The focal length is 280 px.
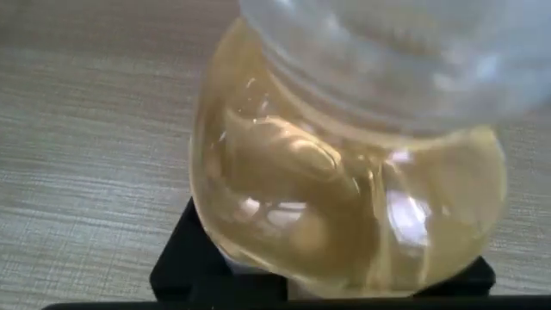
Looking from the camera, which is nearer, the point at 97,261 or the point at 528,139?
the point at 97,261

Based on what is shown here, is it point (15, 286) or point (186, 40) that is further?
point (186, 40)

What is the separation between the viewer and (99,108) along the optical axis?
0.718 ft

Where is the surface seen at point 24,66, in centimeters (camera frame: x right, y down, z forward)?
(-20.7, -7.2, 23.0)

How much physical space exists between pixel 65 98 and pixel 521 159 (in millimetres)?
363

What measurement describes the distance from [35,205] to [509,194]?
332 millimetres

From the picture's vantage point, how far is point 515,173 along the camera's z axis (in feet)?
0.703

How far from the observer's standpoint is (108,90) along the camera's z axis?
22.6cm

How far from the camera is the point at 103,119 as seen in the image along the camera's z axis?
0.705 ft

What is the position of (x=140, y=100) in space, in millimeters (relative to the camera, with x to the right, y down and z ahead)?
(-108, -43, 225)

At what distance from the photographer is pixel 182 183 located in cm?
19.8

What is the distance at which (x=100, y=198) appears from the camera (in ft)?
0.619

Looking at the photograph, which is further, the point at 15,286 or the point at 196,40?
the point at 196,40

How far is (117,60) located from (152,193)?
0.420 ft

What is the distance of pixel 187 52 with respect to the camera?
0.814 ft

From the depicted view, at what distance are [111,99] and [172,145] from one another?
0.221 ft

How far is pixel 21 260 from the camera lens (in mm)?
169

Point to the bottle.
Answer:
[345, 189]
